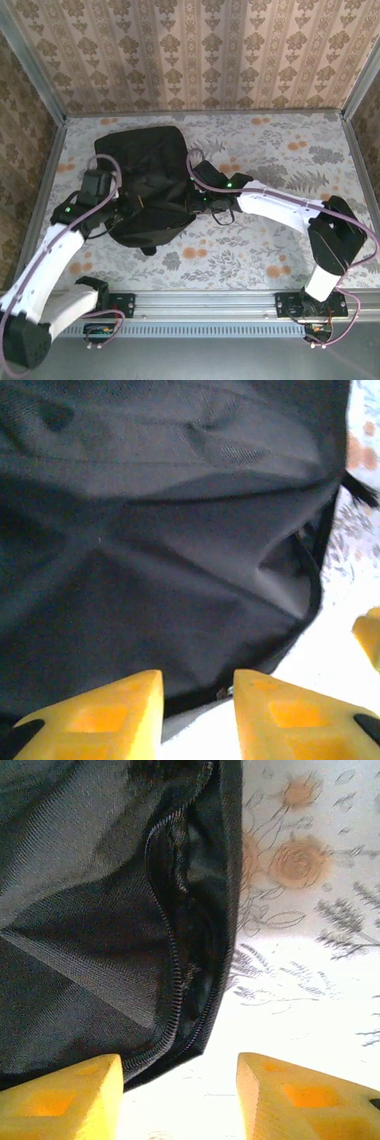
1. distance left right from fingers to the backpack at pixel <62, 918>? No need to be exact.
left: 2 inches
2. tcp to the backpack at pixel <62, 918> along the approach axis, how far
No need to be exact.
2 inches
